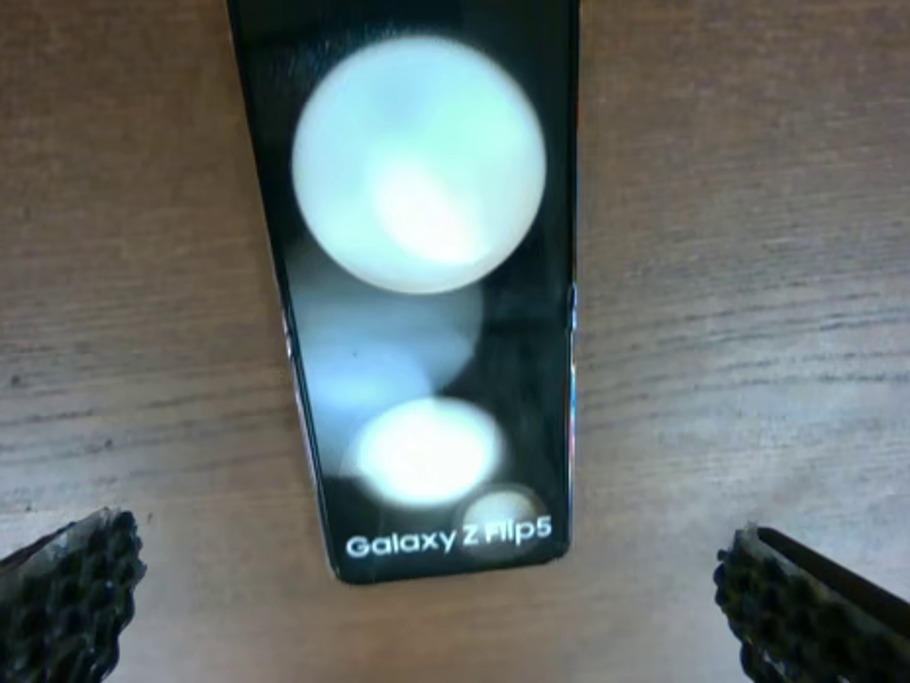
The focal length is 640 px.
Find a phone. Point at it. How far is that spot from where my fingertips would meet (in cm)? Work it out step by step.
Where the fingertips would meet: at (437, 556), depth ≈ 9.5 cm
Phone: at (410, 71), depth ≈ 13.4 cm
Ahead = object depth - fingertip depth = 13.4 - 9.5 = 3.9 cm
Right of the fingertips ≈ -0.6 cm
Down from the fingertips ≈ -8.8 cm
Distance = √(ahead² + right² + down²) = √(3.9² + (-0.6)² + (-8.8)²) = 9.6 cm
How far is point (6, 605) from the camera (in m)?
0.07
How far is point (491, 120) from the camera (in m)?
0.14
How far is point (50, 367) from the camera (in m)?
0.16
